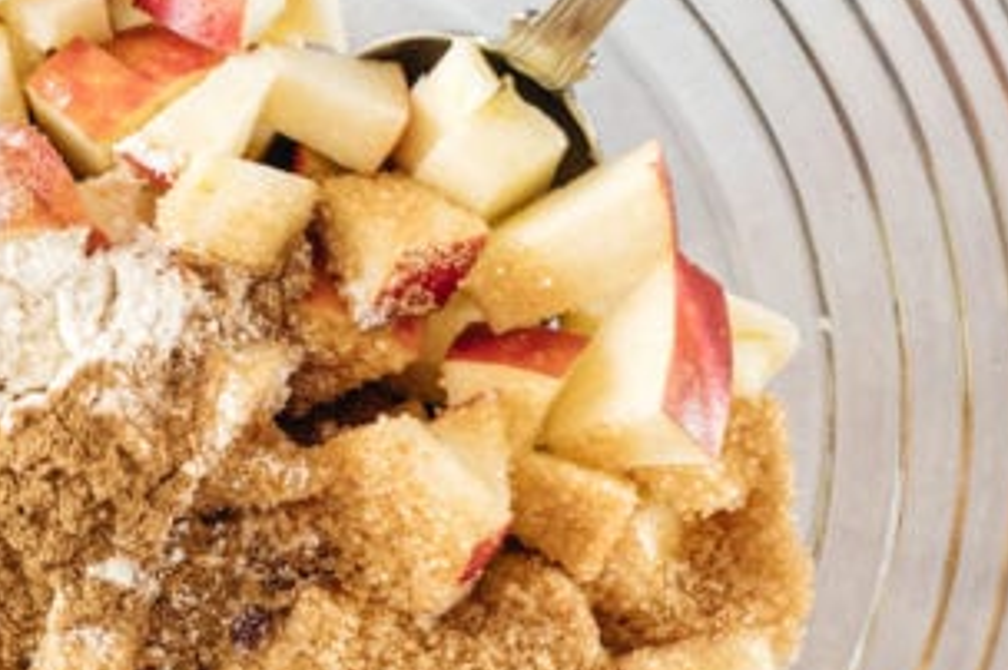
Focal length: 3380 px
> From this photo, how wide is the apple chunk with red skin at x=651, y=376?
2.7 centimeters
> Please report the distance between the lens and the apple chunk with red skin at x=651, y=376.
40.6 centimeters
